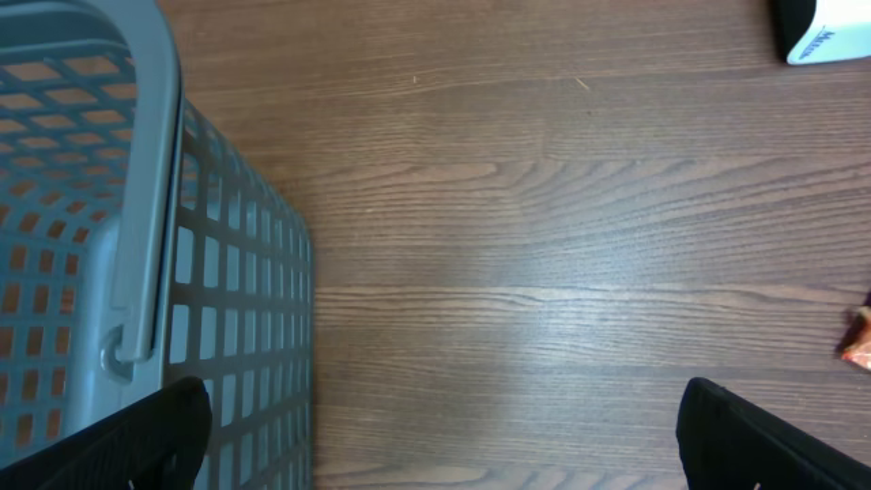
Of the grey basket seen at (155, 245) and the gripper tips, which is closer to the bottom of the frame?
The gripper tips are closer to the bottom edge than the grey basket seen at (155, 245).
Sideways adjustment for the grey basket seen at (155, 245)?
10.0 centimeters left.
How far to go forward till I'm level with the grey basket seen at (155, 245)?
Something like 7.0 centimeters.
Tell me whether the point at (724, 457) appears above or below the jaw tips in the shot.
In the shot, the point at (724, 457) is below the jaw tips.
